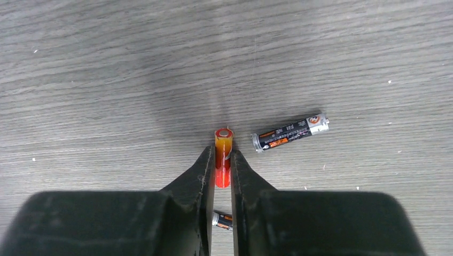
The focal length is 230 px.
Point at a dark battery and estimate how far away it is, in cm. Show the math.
Location: (312, 125)
Edges: (253, 144), (328, 121)
Size in pixels = sqrt((328 - 253)**2 + (144 - 121)**2) = 78 px
True size ~ 4.2 cm
Distance from the camera = focal length * true size / size in pixels = 230 * 4.2 / 78 = 12.4 cm
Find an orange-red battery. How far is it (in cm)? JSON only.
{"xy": [224, 133], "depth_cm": 13.5}
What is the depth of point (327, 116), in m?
0.129
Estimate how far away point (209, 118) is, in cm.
13.7
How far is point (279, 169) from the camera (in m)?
0.155
